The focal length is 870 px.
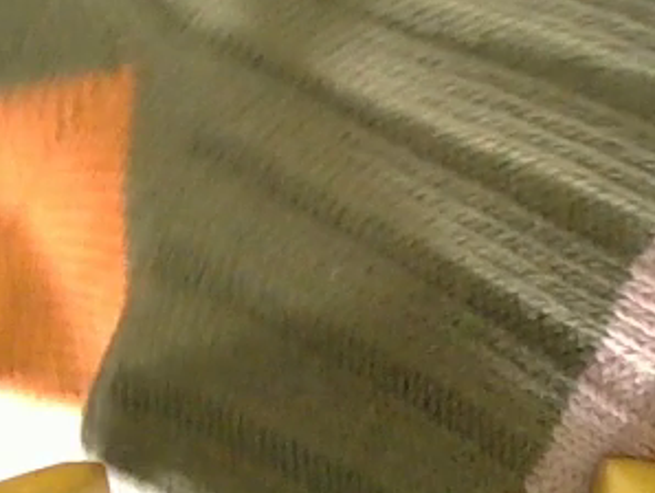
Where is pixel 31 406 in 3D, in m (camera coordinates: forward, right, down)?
(0.126, -0.042, 0.022)

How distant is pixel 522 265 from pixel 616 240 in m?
0.010

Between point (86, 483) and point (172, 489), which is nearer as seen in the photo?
point (86, 483)

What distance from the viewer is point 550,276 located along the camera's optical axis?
9.0 centimetres

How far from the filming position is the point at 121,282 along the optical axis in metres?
0.114

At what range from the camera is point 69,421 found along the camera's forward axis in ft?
0.404

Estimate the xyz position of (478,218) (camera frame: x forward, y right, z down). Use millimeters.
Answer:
(93, 16, -3)

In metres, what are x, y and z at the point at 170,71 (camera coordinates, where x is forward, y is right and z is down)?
(0.109, -0.020, -0.022)

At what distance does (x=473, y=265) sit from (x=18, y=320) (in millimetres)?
67

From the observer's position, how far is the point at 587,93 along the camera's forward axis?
87 mm

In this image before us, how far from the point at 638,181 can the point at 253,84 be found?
0.150 feet

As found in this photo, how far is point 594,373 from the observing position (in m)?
0.090

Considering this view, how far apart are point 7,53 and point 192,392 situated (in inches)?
2.08

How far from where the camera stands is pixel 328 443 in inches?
4.03

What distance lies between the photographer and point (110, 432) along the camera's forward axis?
11.3cm

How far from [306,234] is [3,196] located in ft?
0.156

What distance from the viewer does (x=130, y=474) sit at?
11.2cm

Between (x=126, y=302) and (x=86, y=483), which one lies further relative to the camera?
(x=126, y=302)

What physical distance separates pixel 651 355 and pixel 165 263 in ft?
0.191

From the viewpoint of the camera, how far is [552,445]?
93 millimetres
